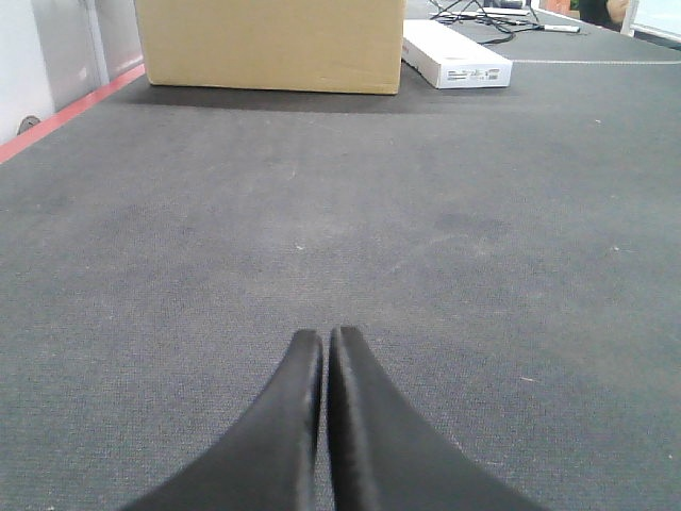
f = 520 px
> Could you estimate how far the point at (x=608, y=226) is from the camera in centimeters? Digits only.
51.3
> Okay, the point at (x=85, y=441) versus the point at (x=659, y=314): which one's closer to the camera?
point at (x=85, y=441)
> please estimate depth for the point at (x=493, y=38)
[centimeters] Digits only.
155.3
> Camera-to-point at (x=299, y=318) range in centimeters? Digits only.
37.9
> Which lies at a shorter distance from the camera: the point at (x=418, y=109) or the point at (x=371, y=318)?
point at (x=371, y=318)
